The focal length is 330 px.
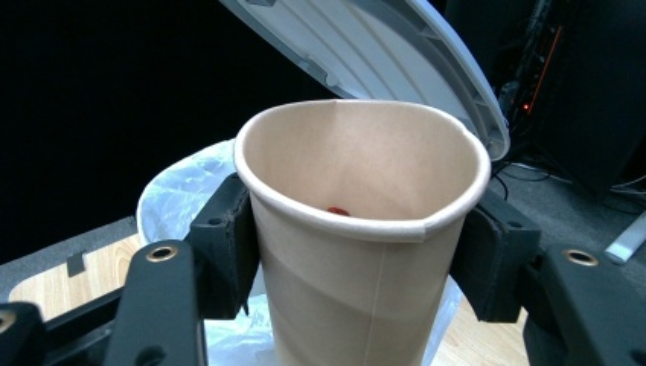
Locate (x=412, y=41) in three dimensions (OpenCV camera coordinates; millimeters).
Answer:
(31, -49, 114)

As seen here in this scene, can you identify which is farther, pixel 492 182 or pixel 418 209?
pixel 492 182

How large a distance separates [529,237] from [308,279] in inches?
1.94

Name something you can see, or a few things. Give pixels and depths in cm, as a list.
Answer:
- lid (380, 38): 16.0 cm
- cup (357, 298): 7.0 cm

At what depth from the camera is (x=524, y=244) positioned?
0.073 metres

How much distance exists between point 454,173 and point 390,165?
1.39 inches

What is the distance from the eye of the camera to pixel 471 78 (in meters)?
0.117

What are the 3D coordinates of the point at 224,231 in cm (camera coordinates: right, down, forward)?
(-2.1, 1.1, 7.2)

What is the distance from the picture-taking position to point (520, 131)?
5.948 ft

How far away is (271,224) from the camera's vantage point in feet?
0.231

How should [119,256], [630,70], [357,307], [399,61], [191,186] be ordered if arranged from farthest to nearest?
[630,70] → [119,256] → [191,186] → [399,61] → [357,307]

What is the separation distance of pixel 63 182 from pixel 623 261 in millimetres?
2014

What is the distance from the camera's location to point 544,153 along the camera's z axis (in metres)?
1.724

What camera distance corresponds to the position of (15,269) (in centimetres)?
130.4

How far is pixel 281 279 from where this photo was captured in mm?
78

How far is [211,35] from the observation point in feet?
3.273

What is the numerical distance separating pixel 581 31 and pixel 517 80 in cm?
31.4

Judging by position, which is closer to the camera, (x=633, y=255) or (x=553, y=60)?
(x=633, y=255)
